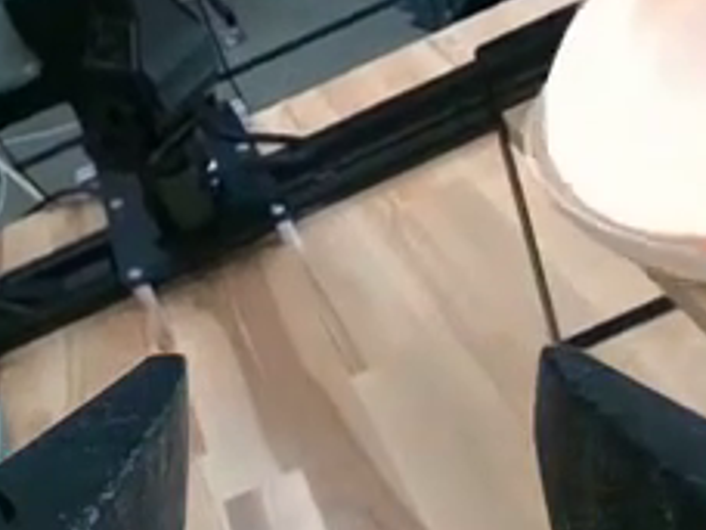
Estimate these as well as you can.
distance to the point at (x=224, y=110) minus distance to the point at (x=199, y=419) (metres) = 0.197
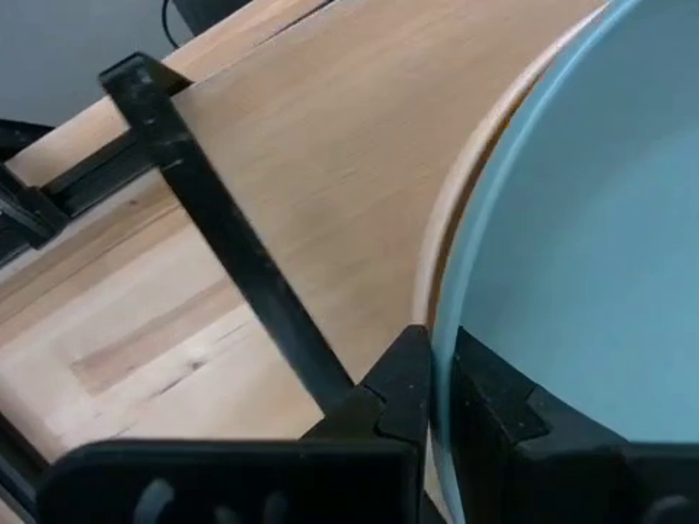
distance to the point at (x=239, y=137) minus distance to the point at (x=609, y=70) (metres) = 0.044
